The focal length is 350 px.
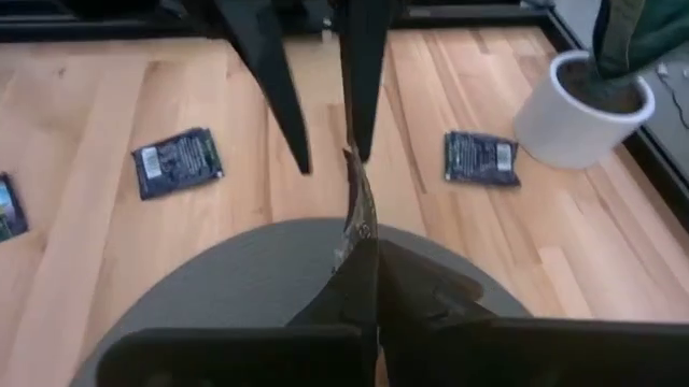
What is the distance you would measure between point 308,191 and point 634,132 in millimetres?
354

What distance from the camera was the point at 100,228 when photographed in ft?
0.968

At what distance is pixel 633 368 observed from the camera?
0.118 ft

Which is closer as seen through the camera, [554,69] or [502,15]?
[554,69]

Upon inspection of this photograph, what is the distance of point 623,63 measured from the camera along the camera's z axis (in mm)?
275

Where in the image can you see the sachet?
(359, 204)

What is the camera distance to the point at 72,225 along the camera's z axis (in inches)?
11.62

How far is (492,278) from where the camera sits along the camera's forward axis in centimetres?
29.2

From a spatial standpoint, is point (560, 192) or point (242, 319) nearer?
point (242, 319)

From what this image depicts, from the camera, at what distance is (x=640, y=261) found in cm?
31.0

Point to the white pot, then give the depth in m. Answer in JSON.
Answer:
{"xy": [581, 108], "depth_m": 0.303}

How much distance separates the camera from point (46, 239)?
0.288 meters

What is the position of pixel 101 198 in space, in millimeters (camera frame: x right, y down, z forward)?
(-215, 2, 310)

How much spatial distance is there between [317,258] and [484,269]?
143 millimetres

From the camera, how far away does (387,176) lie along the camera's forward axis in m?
0.342

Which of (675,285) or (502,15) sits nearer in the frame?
(675,285)

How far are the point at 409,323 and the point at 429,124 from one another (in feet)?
1.115

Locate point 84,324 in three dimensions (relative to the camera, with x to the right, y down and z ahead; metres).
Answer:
(-0.190, 0.094, 0.255)

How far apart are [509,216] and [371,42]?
269 millimetres
